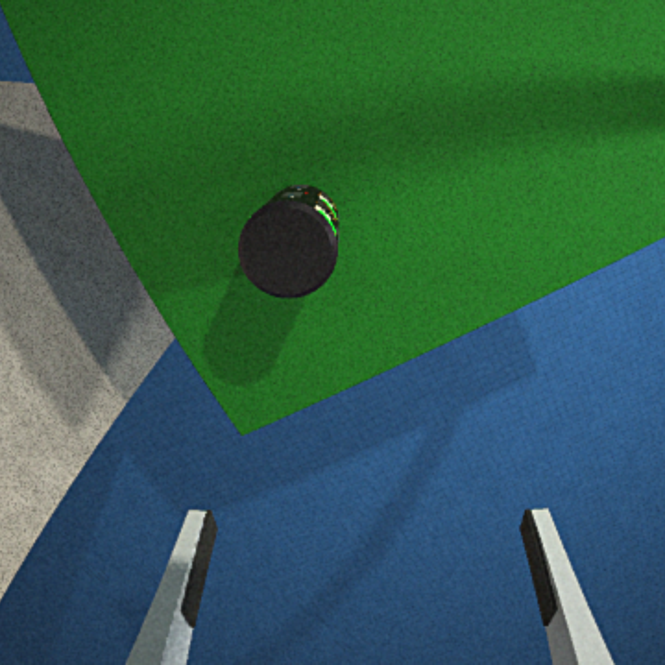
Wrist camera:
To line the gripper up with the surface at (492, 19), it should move 11 centimeters to the right and 15 centimeters up.
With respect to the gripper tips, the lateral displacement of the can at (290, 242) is 5 centimeters to the left.
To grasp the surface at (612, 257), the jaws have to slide right.
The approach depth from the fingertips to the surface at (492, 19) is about 38 centimeters.
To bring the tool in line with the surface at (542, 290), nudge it right.
